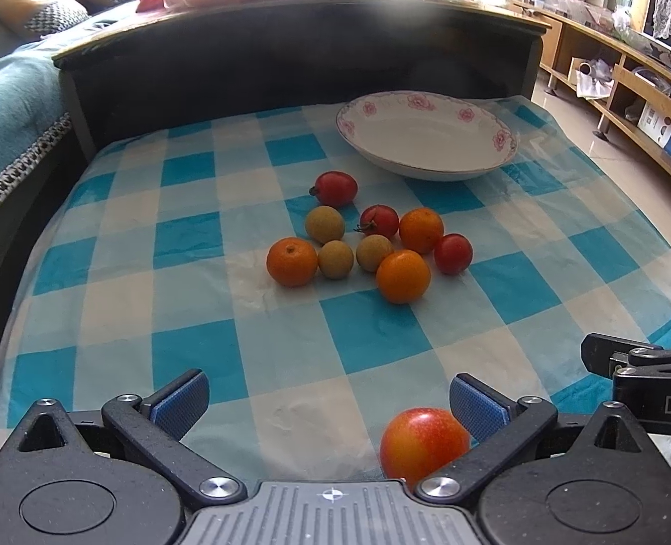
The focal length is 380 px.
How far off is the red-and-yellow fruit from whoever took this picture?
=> approximately 142 mm
